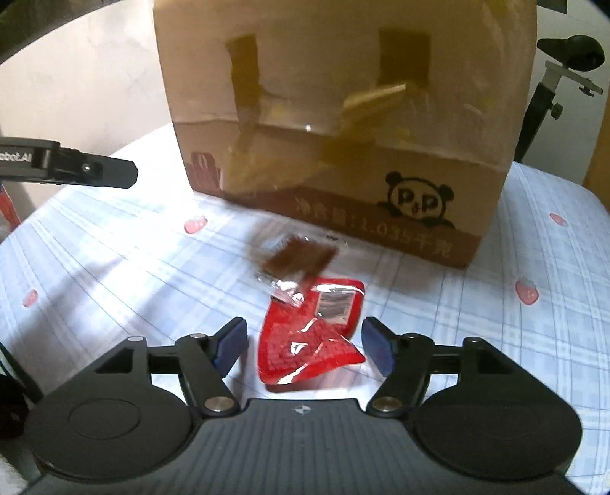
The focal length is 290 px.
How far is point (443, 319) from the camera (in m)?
0.166
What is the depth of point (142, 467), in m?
0.033
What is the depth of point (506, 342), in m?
0.145
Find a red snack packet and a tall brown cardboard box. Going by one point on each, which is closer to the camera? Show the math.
Red snack packet: at (304, 342), depth ~ 12.7 cm
Tall brown cardboard box: at (367, 119), depth ~ 15.3 cm
Depths: 12.7 < 15.3
Answer: red snack packet
